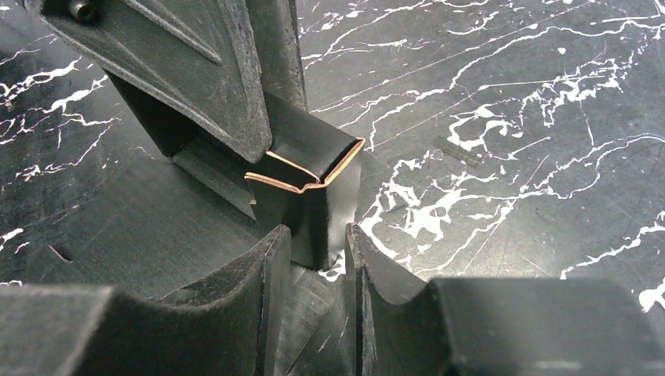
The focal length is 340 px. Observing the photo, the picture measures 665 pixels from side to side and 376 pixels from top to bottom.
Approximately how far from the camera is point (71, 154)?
0.233 meters

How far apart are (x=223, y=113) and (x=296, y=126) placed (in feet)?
0.088

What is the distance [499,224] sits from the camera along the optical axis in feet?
0.603

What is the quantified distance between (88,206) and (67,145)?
0.182 ft

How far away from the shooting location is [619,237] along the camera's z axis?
0.175 m

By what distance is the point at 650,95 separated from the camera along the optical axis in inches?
8.06

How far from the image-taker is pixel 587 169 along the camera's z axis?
0.625 ft

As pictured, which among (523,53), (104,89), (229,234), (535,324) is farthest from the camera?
(104,89)

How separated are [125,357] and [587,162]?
0.758ft

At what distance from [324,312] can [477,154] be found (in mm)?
126

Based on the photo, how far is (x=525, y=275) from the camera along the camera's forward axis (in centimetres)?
17.5

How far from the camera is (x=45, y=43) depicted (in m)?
0.281

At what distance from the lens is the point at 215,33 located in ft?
0.351

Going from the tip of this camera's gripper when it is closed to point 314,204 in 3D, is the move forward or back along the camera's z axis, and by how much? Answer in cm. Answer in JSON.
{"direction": "back", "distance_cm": 2.2}

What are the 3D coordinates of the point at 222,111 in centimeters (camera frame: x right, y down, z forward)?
(-3.9, -2.8, 11.9)

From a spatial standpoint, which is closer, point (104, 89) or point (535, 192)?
point (535, 192)

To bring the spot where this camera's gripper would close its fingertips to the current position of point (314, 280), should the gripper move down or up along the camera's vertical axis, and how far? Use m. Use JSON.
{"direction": "down", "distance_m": 0.030}

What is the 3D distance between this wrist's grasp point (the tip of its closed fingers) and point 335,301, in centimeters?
4.9

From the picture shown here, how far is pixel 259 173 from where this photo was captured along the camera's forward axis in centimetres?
13.2

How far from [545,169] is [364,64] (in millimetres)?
133

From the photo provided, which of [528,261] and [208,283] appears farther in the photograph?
[528,261]

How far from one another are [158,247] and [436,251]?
15.9 cm

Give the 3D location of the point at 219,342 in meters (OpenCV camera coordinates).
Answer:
(-0.021, 0.027, 0.061)

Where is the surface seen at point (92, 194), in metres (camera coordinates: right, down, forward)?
(-0.155, 0.002, 0.218)

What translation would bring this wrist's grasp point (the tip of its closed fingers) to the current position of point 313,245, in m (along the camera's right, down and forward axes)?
(-0.001, 0.007, 0.005)

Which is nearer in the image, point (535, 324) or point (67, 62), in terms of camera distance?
point (535, 324)

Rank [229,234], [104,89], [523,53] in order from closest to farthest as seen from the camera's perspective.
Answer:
[229,234] → [523,53] → [104,89]
